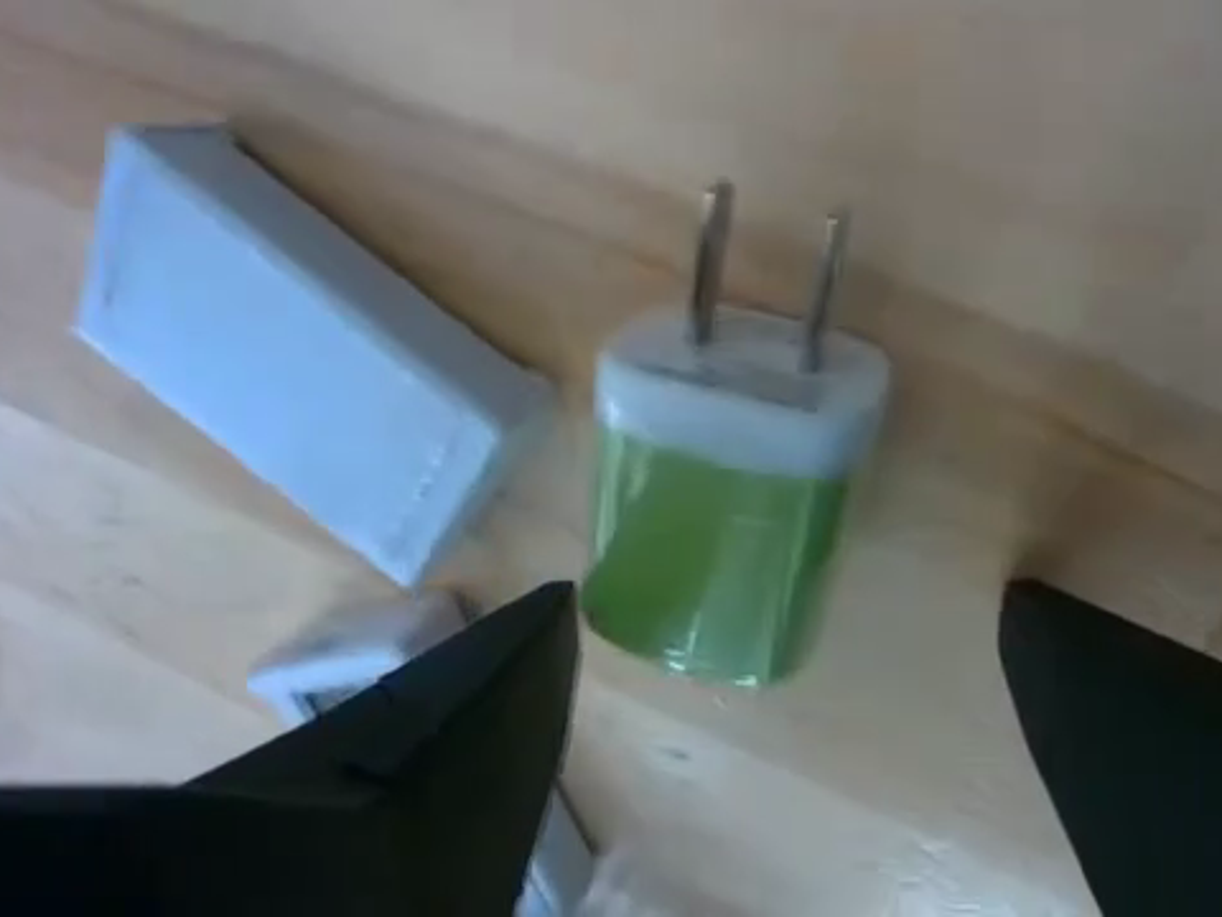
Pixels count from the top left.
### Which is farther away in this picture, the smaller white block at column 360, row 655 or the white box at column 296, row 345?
That's the smaller white block.

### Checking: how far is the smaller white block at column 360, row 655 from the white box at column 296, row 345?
Around 5.0 centimetres, point to point.

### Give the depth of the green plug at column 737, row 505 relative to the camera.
The green plug at column 737, row 505 sits about 8.4 centimetres away.

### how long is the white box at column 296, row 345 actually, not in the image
close to 6.0 centimetres

